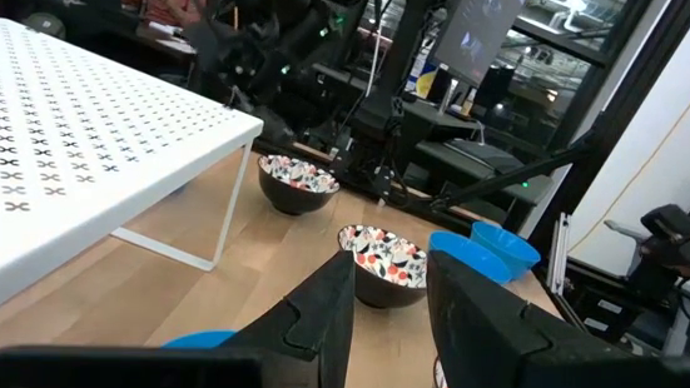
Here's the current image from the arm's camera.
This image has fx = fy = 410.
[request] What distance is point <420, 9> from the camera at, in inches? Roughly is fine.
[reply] 25 inches
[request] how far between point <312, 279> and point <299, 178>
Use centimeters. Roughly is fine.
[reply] 55 centimeters
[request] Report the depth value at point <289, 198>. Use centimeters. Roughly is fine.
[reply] 54 centimeters
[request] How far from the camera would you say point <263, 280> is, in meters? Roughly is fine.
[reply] 0.41 meters
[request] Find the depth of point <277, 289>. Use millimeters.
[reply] 405 millimeters
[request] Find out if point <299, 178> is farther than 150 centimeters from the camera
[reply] nope
